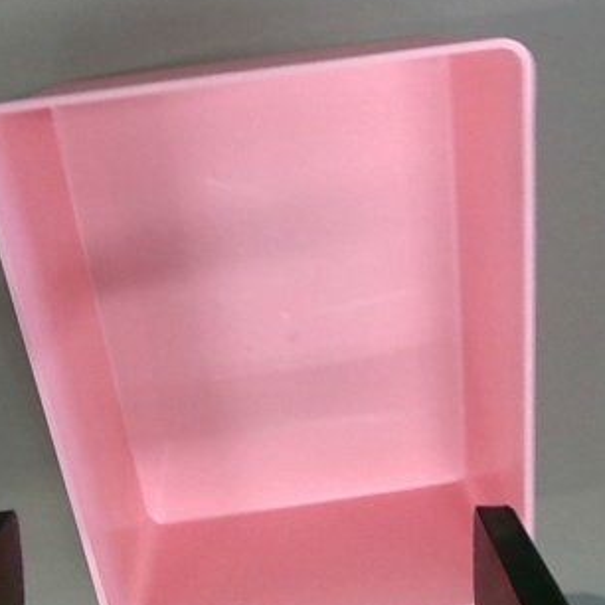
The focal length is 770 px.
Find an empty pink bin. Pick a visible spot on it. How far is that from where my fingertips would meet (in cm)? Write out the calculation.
Where the fingertips would meet: pixel (248, 520), depth ~ 16.4 cm
Empty pink bin: pixel (277, 321), depth ~ 46.8 cm
Ahead = object depth - fingertip depth = 46.8 - 16.4 = 30.4 cm
Right of the fingertips ~ -0.2 cm
Down from the fingertips ~ -1.2 cm
Distance = sqrt(ahead**2 + right**2 + down**2) = sqrt(30.4**2 + (-0.2)**2 + (-1.2)**2) = 30.4 cm
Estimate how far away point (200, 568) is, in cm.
48.4
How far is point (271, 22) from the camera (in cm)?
40.2
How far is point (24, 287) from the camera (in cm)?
35.5
